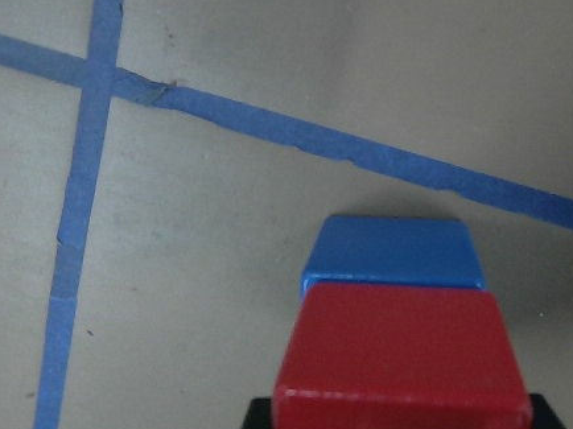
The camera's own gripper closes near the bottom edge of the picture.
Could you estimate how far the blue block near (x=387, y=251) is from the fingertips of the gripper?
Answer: about 4.8 centimeters
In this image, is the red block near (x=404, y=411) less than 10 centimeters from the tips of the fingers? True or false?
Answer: true
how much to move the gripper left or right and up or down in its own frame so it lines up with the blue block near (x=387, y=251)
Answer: left: 0.1 centimeters, then up: 4.2 centimeters
